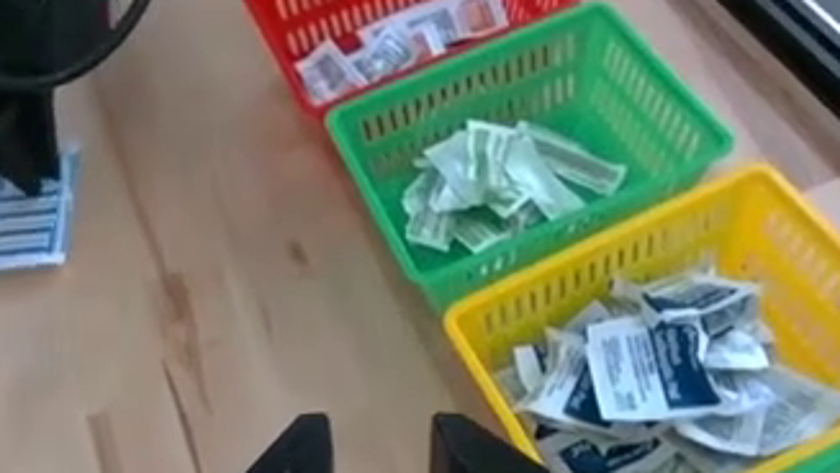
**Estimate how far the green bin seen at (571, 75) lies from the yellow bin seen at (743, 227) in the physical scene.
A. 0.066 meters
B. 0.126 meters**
B.

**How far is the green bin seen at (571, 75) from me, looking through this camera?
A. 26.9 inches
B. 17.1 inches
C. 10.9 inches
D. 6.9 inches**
B.

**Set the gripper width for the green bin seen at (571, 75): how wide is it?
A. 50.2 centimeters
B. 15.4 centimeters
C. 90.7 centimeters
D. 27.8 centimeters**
B.

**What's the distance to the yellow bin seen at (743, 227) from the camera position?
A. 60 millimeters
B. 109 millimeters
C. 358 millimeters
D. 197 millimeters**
C.

